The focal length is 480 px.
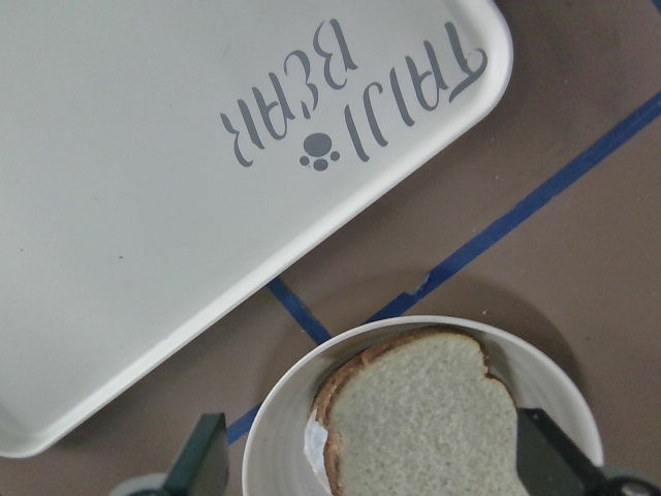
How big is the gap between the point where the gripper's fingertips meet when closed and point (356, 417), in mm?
79

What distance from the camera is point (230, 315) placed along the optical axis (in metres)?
0.277

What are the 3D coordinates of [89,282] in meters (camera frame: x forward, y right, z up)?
(0.274, -0.139, -0.020)

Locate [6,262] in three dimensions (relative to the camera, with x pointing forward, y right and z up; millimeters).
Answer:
(274, -187, -9)

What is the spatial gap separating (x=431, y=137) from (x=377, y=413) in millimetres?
142

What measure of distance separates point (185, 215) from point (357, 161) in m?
0.099

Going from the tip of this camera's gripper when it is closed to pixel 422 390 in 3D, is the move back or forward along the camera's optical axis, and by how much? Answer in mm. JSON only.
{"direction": "forward", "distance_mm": 79}

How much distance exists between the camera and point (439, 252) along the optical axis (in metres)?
0.264

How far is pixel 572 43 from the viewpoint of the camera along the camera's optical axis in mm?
239

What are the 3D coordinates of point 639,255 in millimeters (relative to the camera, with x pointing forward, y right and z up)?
(260, 167, -4)

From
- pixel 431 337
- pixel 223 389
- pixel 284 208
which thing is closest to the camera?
pixel 431 337

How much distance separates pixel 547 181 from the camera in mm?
254

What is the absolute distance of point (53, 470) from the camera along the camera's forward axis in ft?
0.999

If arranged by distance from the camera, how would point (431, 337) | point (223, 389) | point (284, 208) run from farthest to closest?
point (223, 389) > point (284, 208) > point (431, 337)

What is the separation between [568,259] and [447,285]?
6.6 cm

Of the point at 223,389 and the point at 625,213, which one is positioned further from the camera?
the point at 223,389

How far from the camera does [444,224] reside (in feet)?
0.855

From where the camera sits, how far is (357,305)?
27.2cm

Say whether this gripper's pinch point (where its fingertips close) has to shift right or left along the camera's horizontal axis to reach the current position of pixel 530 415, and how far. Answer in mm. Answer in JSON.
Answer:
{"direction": "right", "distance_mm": 45}

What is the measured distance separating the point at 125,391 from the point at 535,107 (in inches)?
11.12

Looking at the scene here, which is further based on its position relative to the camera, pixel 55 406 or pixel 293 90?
pixel 55 406

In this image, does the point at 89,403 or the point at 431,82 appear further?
the point at 89,403

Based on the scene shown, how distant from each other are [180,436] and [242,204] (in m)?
0.151

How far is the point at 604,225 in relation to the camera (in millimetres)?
257

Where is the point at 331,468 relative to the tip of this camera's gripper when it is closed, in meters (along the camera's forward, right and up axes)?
(0.075, -0.013, -0.050)

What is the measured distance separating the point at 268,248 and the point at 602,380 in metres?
0.206

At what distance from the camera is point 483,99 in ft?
0.792
